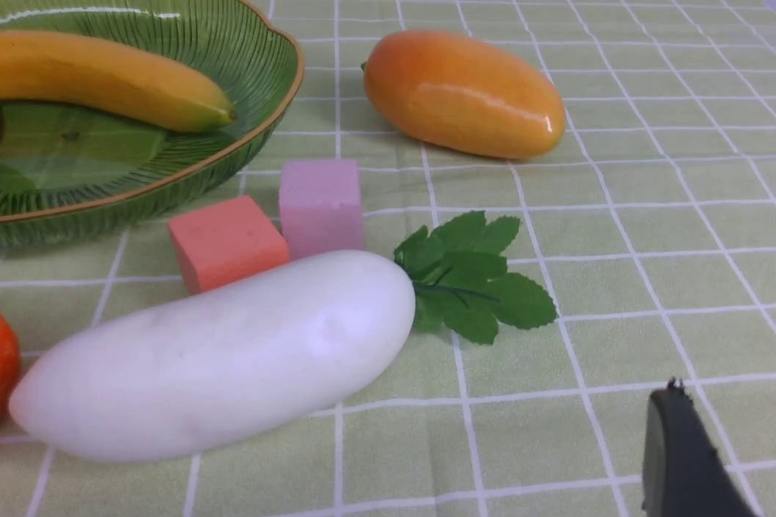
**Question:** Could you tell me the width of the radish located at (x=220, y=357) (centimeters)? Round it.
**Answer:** 5 centimeters

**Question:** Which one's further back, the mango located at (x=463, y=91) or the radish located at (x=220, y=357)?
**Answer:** the mango

